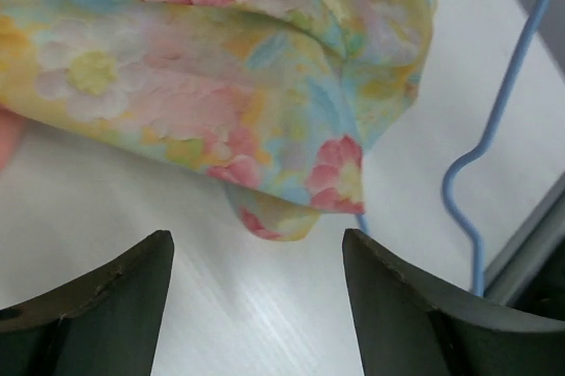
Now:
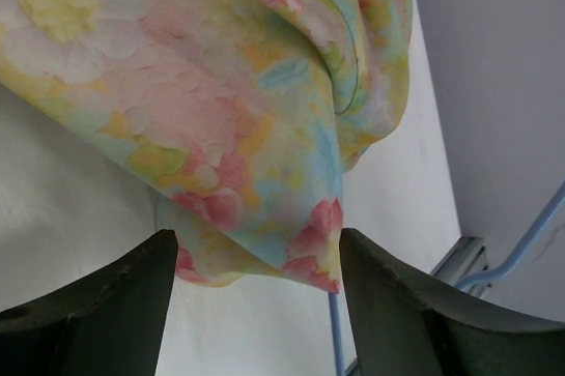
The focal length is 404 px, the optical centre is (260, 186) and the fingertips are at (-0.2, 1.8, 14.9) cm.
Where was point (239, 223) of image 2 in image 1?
[260, 178]
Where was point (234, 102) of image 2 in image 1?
[228, 89]
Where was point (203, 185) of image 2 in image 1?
[221, 158]
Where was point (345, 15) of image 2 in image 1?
out of view
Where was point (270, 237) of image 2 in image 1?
[288, 182]
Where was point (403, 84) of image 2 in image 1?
[421, 5]
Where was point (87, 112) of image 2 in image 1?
[127, 133]
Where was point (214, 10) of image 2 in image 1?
[197, 26]
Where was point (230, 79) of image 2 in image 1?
[221, 73]
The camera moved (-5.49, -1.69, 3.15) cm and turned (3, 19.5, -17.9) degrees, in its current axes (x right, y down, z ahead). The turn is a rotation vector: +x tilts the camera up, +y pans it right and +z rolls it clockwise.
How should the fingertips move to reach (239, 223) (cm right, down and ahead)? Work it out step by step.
Match in image 1: (260, 178)
Lens distortion: small
Corrected for the turn = (260, 178) rotated by (-3, -19.5, 17.9) degrees = (119, 177)
Shift in x = 119 - 239 = -120 px
Pixels from centre = 119 - 260 = -141 px
Depth = (focal length * move right - pixels from centre * move ahead) / shift = (404 * (-5.49) - (-141) * 3.15) / (-120) = (-2217.96 - (-444.15)) / (-120) = -1773.81 / (-120) = 14.8 cm
Right of the camera = (x - centre x) * depth / focal length = (239 - 260) * 14.8 / 404 = -0.8 cm
Down from the camera = (y - centre y) * depth / focal length = (223 - 186) * 14.8 / 404 = 1.4 cm
From the fingertips = (right, down, depth) - fingertips = (-0.8, 1.4, 14.8) - (-0.2, 1.8, 14.9) = (-0.6, -0.4, -0.1) cm
Would the fingertips close on that exact spot? yes
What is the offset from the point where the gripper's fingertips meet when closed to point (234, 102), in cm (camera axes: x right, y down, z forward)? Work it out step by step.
Match in image 1: (228, 89)
Lens distortion: small
Corrected for the turn = (228, 89) rotated by (-3, -19.5, 17.9) degrees = (115, 77)
Shift in x = 115 - 234 = -119 px
Pixels from centre = 115 - 260 = -145 px
Depth = (focal length * move right - pixels from centre * move ahead) / shift = (404 * (-5.49) - (-145) * 3.15) / (-119) = (-2217.96 - (-456.75)) / (-119) = -1761.21 / (-119) = 14.8 cm
Right of the camera = (x - centre x) * depth / focal length = (234 - 260) * 14.8 / 404 = -1.0 cm
Down from the camera = (y - centre y) * depth / focal length = (102 - 186) * 14.8 / 404 = -3.1 cm
From the fingertips = (right, down, depth) - fingertips = (-1.0, -3.1, 14.8) - (-0.2, 1.8, 14.9) = (-0.8, -4.9, -0.1) cm
Would the fingertips close on that exact spot? no
